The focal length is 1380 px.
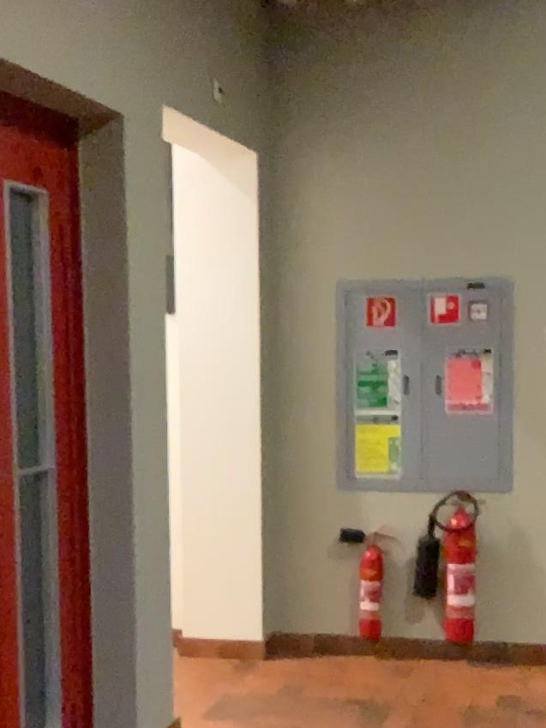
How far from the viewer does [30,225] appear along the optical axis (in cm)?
436

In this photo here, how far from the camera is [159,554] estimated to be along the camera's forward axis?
4.69 meters

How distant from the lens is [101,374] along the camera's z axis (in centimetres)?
453

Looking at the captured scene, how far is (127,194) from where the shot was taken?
4.54 m
